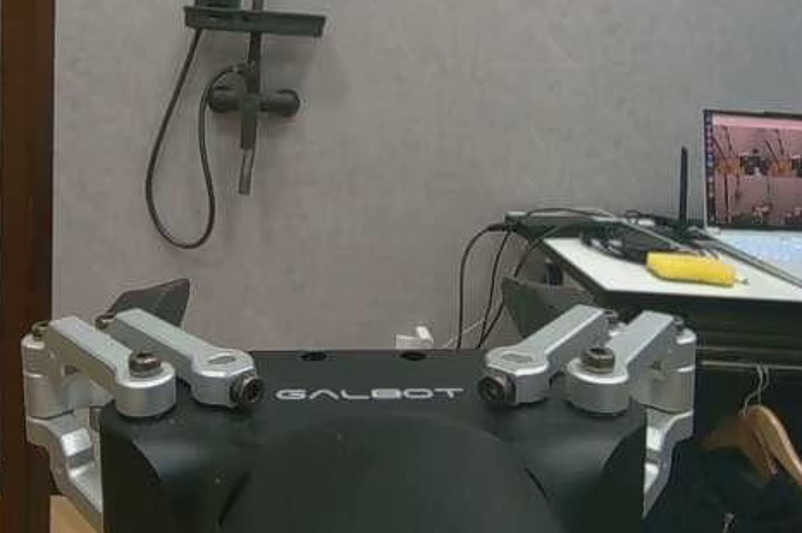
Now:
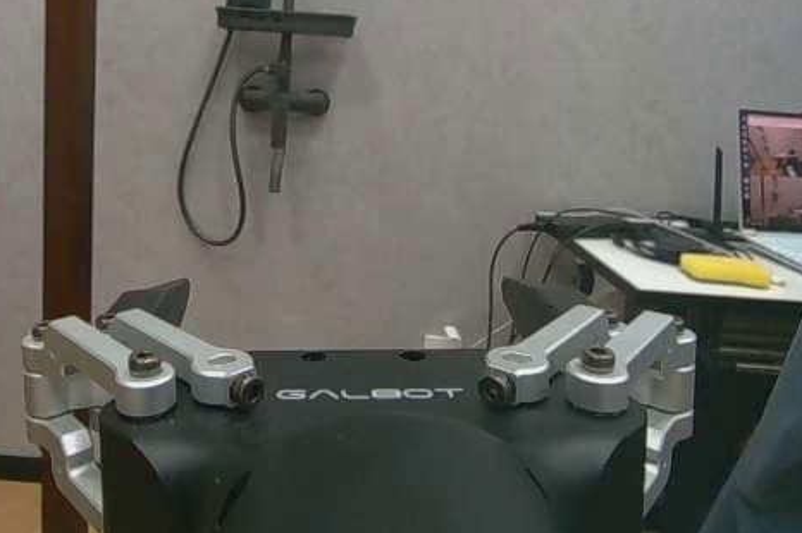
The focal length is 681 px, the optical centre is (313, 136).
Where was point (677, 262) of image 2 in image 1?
[643, 261]
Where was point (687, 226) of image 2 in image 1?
[653, 224]
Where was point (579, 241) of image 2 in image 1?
[547, 241]
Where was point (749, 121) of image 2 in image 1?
[713, 120]
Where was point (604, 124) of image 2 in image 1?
[573, 124]
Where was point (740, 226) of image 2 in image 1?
[705, 224]
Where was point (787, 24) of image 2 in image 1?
[750, 25]
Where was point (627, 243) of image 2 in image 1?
[595, 242]
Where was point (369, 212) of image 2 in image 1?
[340, 213]
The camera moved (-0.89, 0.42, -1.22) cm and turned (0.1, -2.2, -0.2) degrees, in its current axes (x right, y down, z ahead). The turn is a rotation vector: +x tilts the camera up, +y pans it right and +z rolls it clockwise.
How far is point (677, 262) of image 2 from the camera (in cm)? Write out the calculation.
Same point in image 1: (643, 261)
Lens distortion: small
Without the rotation = (643, 261) rotated by (-0.1, 2.2, 0.2) degrees = (676, 266)
Disparity in y = 266 − 262 = 4 px, too small to triangulate
Depth by eye ≈ 109.2 cm
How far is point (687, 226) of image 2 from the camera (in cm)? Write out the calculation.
Same point in image 1: (653, 224)
Lens distortion: small
Without the rotation = (653, 224) rotated by (-0.1, 2.2, 0.2) degrees = (686, 228)
Disparity in y = 228 − 226 = 2 px, too small to triangulate
Depth by eye ≈ 132.3 cm
